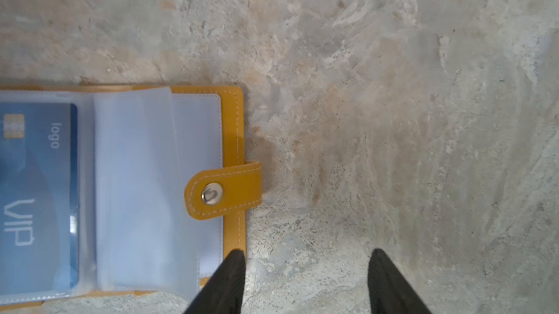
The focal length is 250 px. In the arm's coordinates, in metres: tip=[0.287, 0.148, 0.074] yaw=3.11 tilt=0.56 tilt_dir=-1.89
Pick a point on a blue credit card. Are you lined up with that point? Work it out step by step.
Blue credit card: at (14, 140)
Going straight down, the gripper lands at: (280, 214)
Gap right in the image: about -0.130 m
Gap up in the image: about 0.043 m
Image right, in the arm's axes = (cos(yaw), sin(yaw)) = (cos(3.11), sin(3.11)) = (-1.000, 0.032)
Image up, in the arm's axes = (-sin(yaw), cos(yaw)) = (-0.032, -1.000)
Move = gap right * image right + gap up * image up = -0.130 * (-1.000, 0.032) + 0.043 * (-0.032, -1.000) = (0.129, -0.047) m
Target = tip + move = (0.287, 0.148) + (0.129, -0.047) = (0.416, 0.101) m
Length of the move = sqrt(0.129^2 + (-0.047)^2) = 0.137 m
Lined up (within 0.02 m)? 0.137 >= 0.02, so no
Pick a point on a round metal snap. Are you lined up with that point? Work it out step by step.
Round metal snap: at (213, 192)
Going straight down, the gripper lands at: (280, 214)
Gap right in the image: about -0.035 m
Gap up in the image: about 0.020 m
Image right, in the arm's axes = (cos(yaw), sin(yaw)) = (cos(3.11), sin(3.11)) = (-1.000, 0.032)
Image up, in the arm's axes = (-sin(yaw), cos(yaw)) = (-0.032, -1.000)
Move = gap right * image right + gap up * image up = -0.035 * (-1.000, 0.032) + 0.020 * (-0.032, -1.000) = (0.034, -0.021) m
Target = tip + move = (0.287, 0.148) + (0.034, -0.021) = (0.321, 0.127) m
Length of the move = sqrt(0.034^2 + (-0.021)^2) = 0.040 m
Lined up (within 0.02 m)? 0.040 >= 0.02, so no
